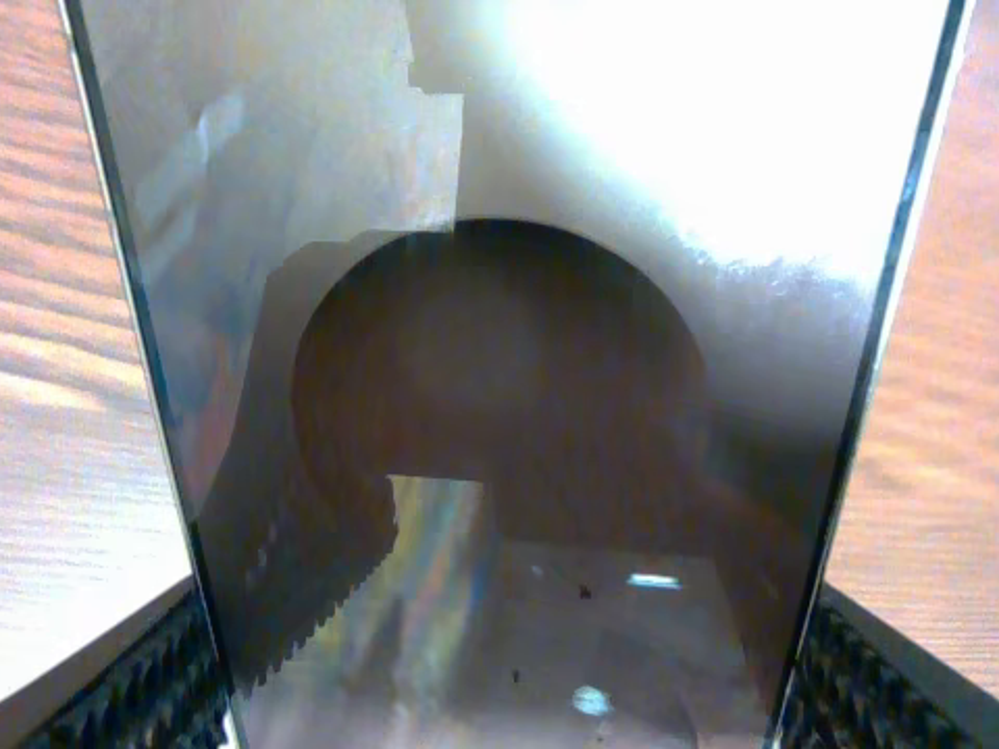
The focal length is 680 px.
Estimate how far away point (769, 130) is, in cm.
6.7
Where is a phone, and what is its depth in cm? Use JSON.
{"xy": [513, 225], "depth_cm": 7.1}
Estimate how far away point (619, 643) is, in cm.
9.0
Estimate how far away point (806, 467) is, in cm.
8.0
